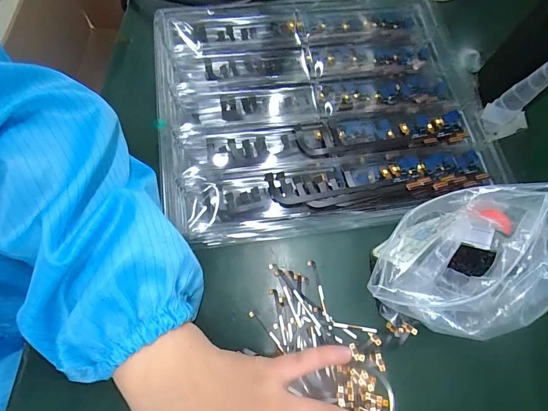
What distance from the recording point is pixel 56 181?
0.688 feet

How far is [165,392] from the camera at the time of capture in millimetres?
185

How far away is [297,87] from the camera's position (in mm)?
299

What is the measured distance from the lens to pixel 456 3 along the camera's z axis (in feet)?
1.25

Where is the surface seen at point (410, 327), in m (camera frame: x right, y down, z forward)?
(0.099, 0.088, 0.247)

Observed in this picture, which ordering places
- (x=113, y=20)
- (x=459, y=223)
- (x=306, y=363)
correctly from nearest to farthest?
(x=306, y=363) < (x=459, y=223) < (x=113, y=20)

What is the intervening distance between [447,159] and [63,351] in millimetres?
298

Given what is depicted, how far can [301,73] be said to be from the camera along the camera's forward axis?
301 millimetres

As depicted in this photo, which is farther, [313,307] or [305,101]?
[305,101]

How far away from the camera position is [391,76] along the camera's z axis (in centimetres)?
31.5

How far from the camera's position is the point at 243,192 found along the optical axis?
266mm

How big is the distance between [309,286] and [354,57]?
0.713 feet

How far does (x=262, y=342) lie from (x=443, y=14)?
0.40 meters

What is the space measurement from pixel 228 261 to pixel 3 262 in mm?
158

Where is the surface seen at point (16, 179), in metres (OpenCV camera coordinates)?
(-0.155, -0.016, 0.200)

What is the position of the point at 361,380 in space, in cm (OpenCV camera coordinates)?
(5.9, 12.0, 23.3)

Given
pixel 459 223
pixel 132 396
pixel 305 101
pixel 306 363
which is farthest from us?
pixel 305 101

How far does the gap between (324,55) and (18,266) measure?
31.1 cm

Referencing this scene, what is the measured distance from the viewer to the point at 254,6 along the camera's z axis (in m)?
0.32

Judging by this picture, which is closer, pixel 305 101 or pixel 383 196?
pixel 383 196

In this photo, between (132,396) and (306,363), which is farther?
(306,363)

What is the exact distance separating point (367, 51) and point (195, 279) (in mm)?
261

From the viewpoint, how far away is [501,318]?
0.19 metres
